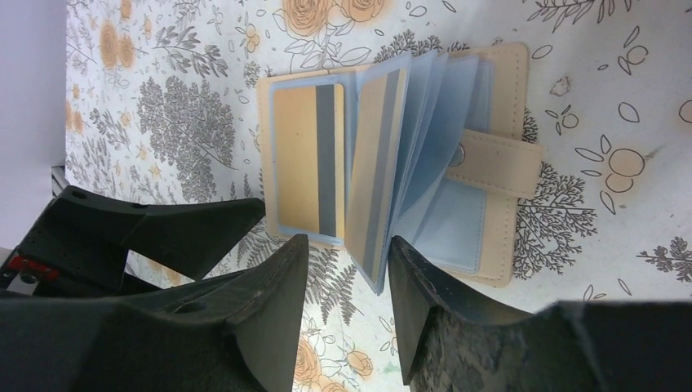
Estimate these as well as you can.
Q: Does the camera see the surface at 267,144 from a shorter distance than the surface at 109,51? True or false?
A: true
Q: Does the camera see the surface at 143,282 from a shorter distance than the surface at 649,36? True or false?
A: false
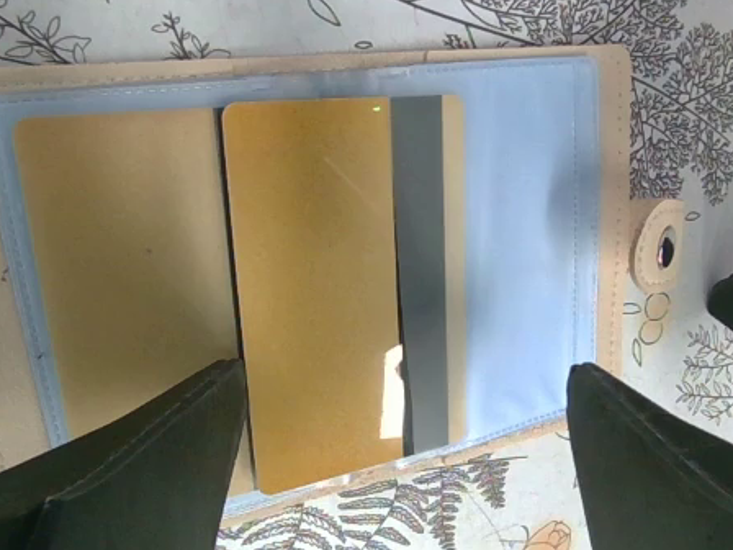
Q: Does the camera see the surface at 449,269 from a shorter distance than the surface at 31,437? True or false?
A: false
Q: Does the camera see the surface at 288,64 from a shorter distance than the surface at 728,154? True or false?
A: true
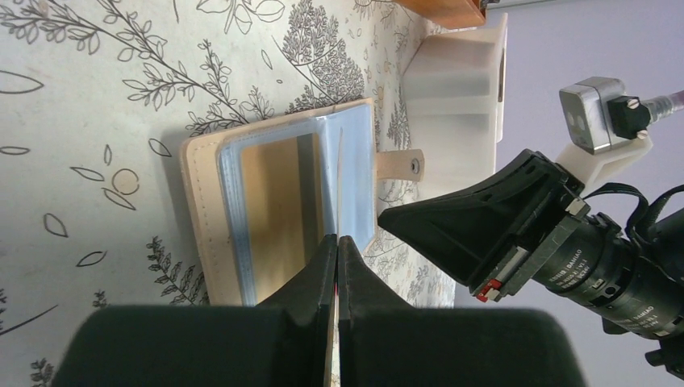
Q: Does the camera see the surface at 140,133 from a shorter distance than the surface at 319,182? True or false?
A: true
Q: Does the camera see the surface at 596,268 from a shorter distance than the surface at 65,24? True or false?
A: false
